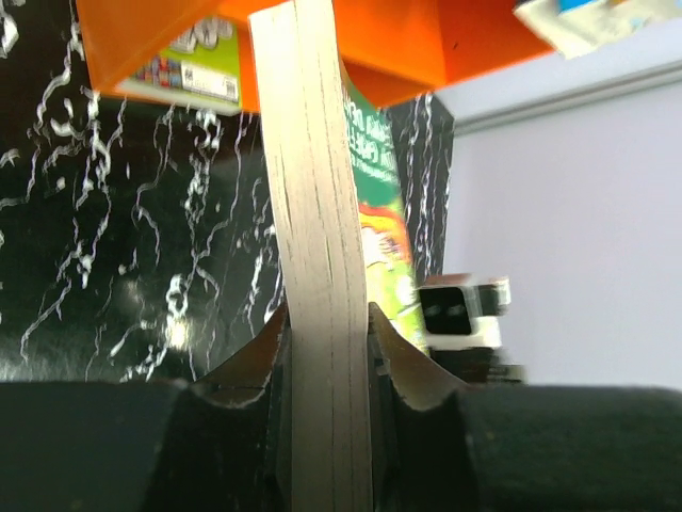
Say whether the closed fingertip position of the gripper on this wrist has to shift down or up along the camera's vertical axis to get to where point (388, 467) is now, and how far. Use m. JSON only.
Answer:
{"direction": "down", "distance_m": 0.023}

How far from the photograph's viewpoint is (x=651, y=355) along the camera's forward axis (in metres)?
0.64

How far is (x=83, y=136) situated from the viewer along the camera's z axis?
372 millimetres

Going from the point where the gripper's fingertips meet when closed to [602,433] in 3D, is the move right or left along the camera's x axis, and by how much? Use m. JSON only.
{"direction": "right", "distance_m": 0.022}

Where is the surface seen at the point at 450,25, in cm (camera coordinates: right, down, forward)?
(12.7, -27.8, 48.8)

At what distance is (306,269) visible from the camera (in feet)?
0.39

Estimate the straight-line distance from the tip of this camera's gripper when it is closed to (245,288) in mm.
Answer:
369

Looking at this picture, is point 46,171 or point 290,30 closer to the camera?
point 290,30

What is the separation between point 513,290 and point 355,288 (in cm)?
75.6

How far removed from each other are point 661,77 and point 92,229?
2.946 feet

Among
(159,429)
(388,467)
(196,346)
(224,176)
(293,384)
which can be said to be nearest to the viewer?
(159,429)

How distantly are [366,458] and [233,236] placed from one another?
408mm

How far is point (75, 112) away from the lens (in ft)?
1.21

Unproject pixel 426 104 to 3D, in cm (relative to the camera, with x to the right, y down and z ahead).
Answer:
(17.4, -32.2, 85.6)

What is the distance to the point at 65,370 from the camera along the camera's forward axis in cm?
35.5

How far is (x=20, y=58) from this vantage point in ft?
1.11

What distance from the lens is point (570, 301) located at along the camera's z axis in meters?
0.73

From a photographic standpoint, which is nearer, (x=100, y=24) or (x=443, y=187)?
(x=100, y=24)

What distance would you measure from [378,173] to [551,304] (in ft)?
2.23

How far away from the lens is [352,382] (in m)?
0.12

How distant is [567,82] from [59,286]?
0.88 m

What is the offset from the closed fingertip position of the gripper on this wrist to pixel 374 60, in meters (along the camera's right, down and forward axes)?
(0.032, -0.206, 0.238)

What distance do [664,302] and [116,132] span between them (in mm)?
791

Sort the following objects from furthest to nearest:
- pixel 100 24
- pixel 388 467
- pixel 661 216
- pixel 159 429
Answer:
pixel 661 216, pixel 100 24, pixel 388 467, pixel 159 429

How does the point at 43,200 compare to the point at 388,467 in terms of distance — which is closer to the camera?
the point at 388,467

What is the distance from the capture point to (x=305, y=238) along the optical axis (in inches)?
4.64

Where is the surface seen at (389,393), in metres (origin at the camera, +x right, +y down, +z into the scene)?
(0.009, 0.027, 0.083)
